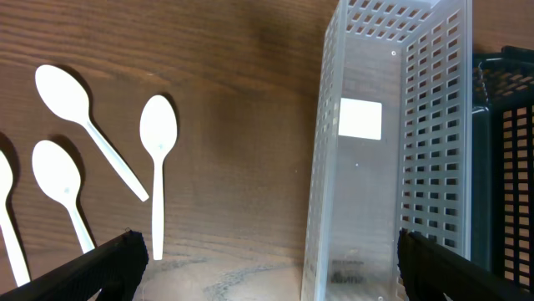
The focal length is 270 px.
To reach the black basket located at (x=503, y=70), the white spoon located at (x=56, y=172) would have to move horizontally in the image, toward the right.
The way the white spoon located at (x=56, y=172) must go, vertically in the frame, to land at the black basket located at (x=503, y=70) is up.
